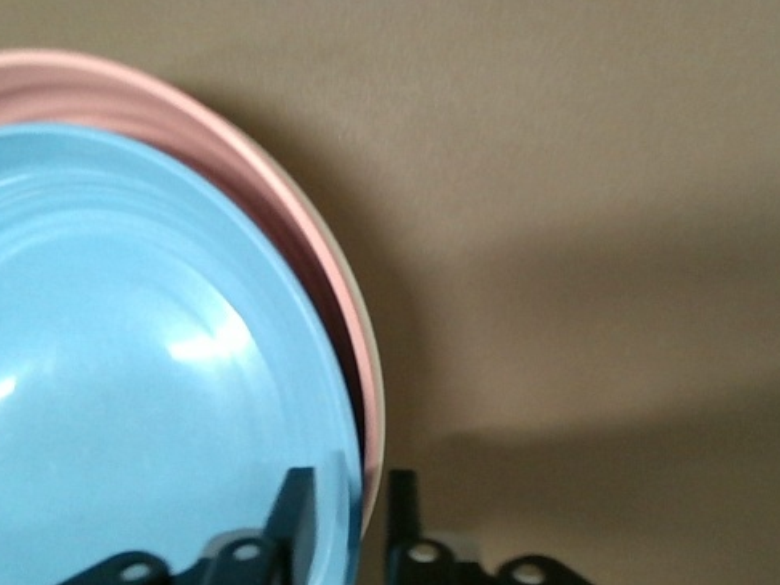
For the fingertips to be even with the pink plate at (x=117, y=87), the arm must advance 26 mm.
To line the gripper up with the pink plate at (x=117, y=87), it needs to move 68 mm to the left.
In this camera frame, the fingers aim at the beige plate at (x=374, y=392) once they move up.
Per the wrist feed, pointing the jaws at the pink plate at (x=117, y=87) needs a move up.
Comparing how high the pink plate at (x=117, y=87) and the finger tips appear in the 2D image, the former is higher.
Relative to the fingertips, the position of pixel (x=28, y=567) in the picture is lower.
